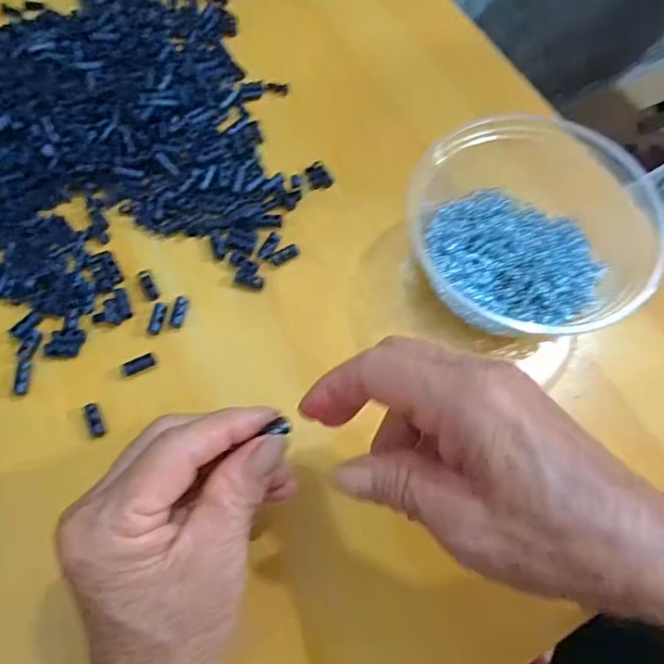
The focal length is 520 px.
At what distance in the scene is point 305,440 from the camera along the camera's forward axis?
0.284m

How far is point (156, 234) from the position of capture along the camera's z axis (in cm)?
33.3

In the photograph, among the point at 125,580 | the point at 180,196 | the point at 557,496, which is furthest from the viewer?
the point at 180,196

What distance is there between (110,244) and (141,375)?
9.2cm

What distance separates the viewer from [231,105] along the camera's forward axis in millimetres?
372

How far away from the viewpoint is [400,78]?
390mm

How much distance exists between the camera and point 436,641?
0.817 ft

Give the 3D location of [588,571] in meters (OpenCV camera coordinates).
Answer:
(0.077, 0.072, 0.152)

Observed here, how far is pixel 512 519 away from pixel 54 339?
265 millimetres

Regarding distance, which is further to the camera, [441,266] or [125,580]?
[441,266]

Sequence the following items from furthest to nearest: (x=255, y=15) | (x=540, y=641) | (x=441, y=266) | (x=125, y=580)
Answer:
(x=255, y=15) → (x=441, y=266) → (x=540, y=641) → (x=125, y=580)

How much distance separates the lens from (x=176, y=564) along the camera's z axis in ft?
0.619

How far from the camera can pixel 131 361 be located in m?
0.297

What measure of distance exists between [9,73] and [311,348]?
0.947 ft

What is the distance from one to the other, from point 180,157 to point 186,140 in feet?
0.053

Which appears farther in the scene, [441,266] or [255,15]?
[255,15]

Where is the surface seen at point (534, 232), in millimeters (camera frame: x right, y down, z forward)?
(124, -61, 314)

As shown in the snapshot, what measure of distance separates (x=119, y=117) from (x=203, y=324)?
0.520 ft

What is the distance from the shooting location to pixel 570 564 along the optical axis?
6.06 inches

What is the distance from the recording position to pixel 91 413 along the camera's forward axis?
28.6 cm

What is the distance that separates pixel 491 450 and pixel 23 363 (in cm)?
26.4

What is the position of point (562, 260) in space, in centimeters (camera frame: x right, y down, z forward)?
(13.6, -4.2, 30.2)

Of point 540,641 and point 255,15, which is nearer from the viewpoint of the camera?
point 540,641
